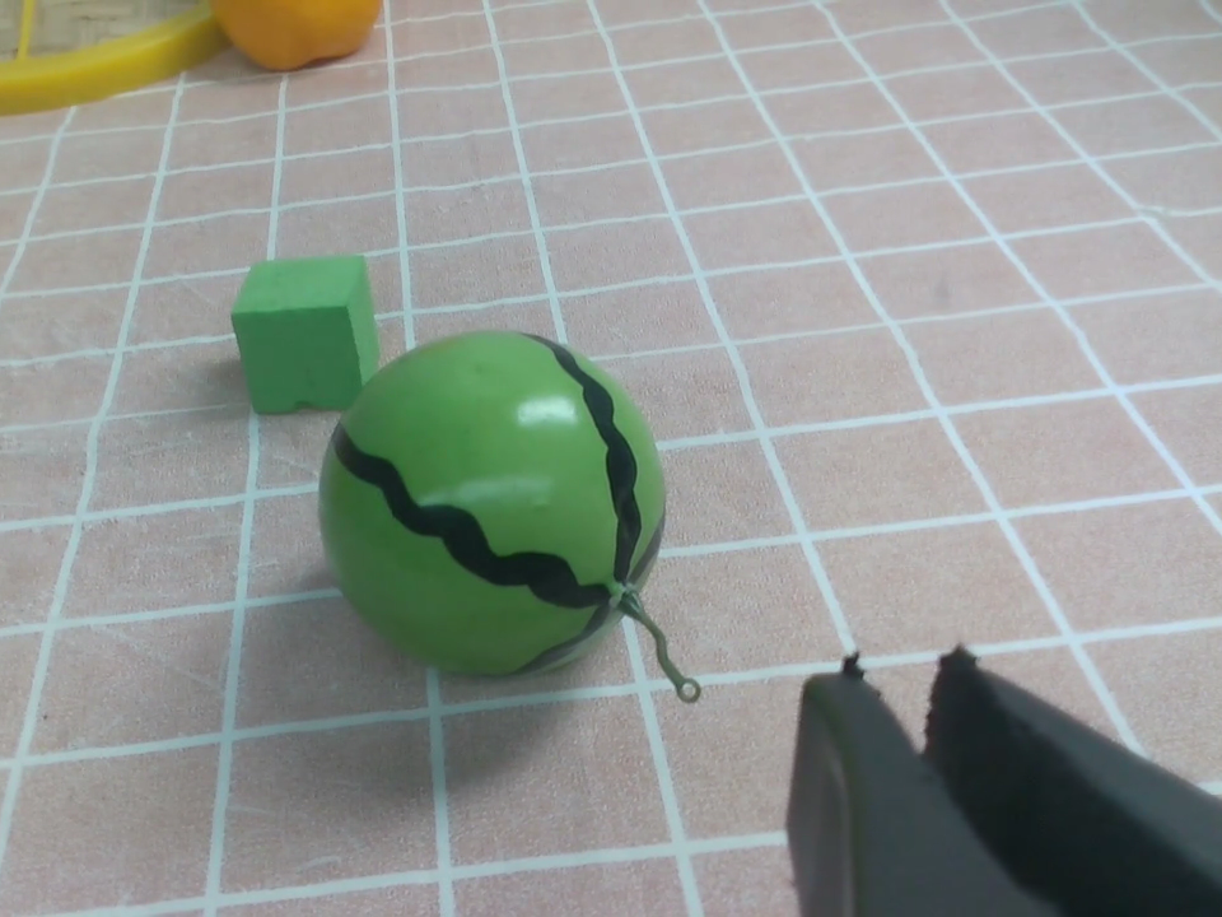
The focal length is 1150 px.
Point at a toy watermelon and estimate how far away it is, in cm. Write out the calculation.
Location: (494, 503)
Edge pixels: (463, 333), (521, 673)
Size in pixels = sqrt((521 - 463)**2 + (673 - 333)**2) = 345 px
True size ~ 7.3 cm
Depth = focal length * true size / size in pixels = 1150 * 7.3 / 345 = 24.3 cm
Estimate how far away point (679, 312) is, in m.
0.368
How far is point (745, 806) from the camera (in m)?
0.241
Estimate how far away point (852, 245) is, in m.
0.385
